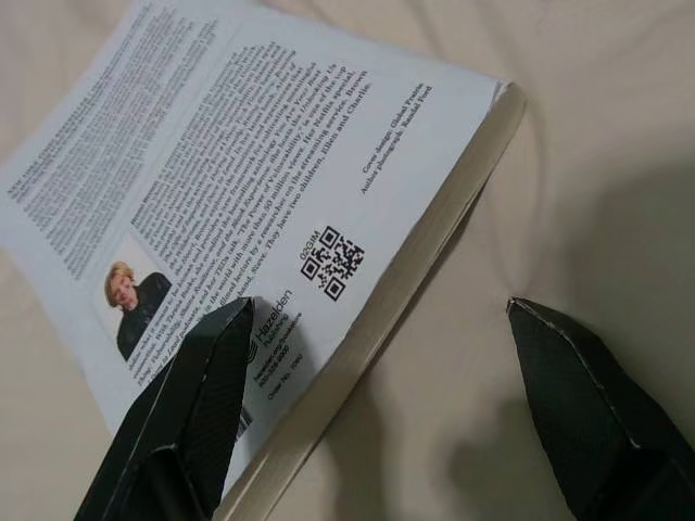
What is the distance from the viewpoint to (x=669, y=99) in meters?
0.099

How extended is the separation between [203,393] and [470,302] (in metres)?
0.068

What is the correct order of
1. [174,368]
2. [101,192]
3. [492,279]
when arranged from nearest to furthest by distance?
[174,368], [492,279], [101,192]

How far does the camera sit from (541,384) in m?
0.088

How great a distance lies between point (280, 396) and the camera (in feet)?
0.333

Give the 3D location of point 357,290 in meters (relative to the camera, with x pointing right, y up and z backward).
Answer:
(0.003, -0.008, -0.099)

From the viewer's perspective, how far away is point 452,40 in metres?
0.128

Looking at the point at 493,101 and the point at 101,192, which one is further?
the point at 101,192

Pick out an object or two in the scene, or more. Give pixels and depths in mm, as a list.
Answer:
- book (250,206): 124 mm

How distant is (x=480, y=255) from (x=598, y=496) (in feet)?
0.186

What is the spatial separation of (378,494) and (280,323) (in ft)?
0.163

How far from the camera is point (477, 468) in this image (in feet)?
0.331

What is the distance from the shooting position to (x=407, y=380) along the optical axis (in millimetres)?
114

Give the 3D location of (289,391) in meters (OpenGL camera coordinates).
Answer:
(-0.013, -0.031, -0.100)

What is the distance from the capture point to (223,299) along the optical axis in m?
0.117

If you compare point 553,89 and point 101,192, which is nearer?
point 553,89

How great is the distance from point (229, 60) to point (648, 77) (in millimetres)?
121

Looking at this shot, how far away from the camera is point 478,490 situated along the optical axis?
9.9 cm
